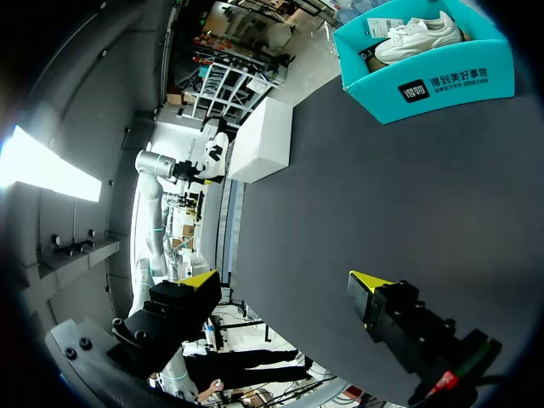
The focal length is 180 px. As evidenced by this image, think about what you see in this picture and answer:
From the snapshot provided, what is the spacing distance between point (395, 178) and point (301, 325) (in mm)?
515

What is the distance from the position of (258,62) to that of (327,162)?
336.5 centimetres

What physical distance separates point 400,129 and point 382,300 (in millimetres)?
407

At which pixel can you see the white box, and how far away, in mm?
[259,140], 625 mm

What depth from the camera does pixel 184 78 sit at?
2338 mm

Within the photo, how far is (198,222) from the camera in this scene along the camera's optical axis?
377.4 cm

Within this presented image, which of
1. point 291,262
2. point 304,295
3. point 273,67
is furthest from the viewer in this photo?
point 273,67

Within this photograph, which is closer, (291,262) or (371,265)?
(371,265)

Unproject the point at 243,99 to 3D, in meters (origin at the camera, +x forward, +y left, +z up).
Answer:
(3.713, 1.011, 2.714)

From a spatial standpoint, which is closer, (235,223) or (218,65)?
(235,223)

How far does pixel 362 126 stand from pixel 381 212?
241 mm

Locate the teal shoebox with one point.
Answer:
(442,81)

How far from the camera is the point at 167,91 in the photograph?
10.125 feet

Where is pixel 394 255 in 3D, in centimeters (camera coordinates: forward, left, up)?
(30.9, -22.7, -9.5)

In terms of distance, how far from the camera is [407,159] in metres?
0.306

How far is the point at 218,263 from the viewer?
1434mm

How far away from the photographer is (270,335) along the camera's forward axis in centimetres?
196.7

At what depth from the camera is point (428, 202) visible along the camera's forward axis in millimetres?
261

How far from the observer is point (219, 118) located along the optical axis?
11.040ft
